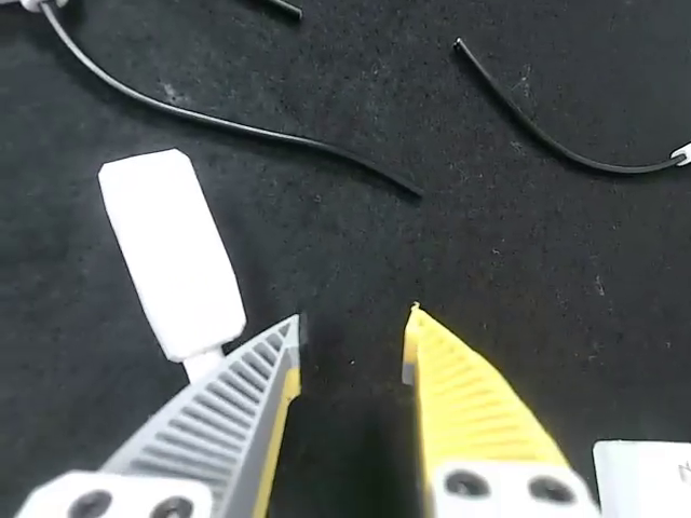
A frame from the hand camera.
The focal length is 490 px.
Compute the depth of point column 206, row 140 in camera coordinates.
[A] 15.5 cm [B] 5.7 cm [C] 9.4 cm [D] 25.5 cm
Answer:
A
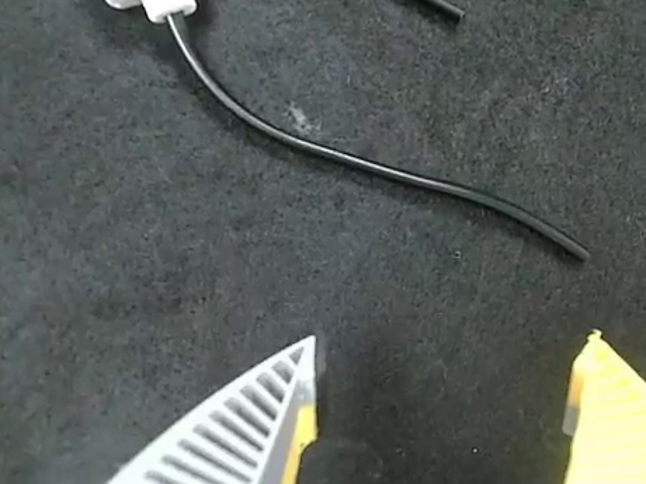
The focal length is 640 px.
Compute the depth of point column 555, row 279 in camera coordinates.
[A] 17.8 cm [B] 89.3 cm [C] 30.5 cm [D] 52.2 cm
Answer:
A
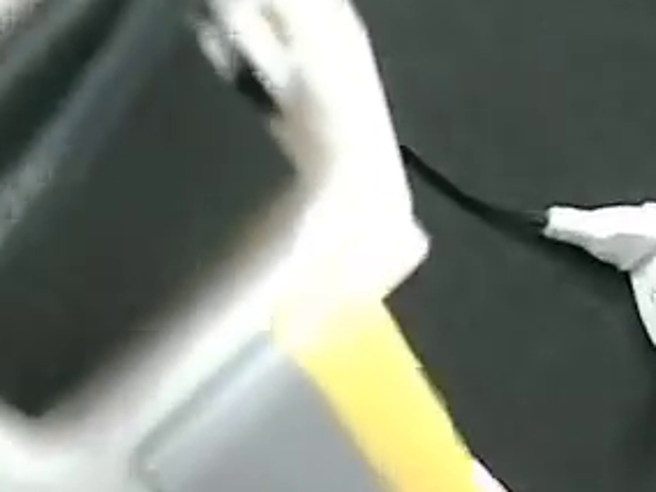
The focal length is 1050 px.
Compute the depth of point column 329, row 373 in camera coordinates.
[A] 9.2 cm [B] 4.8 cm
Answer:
A
